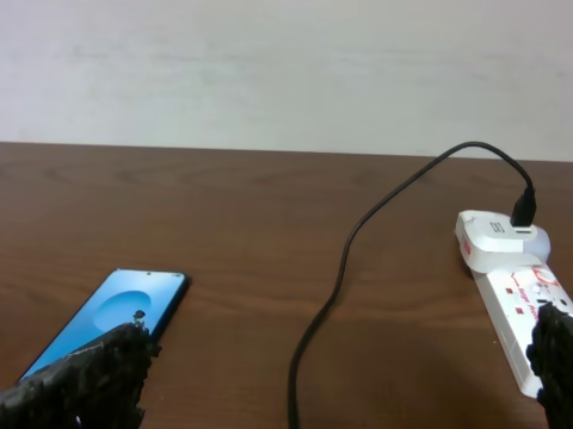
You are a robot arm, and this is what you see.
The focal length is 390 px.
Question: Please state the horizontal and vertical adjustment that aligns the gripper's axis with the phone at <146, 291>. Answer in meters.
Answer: Left by 0.157 m, down by 0.128 m.

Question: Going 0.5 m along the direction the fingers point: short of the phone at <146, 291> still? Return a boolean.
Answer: False

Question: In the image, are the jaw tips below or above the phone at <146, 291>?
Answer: Below.

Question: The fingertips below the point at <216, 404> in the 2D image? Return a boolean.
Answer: False.

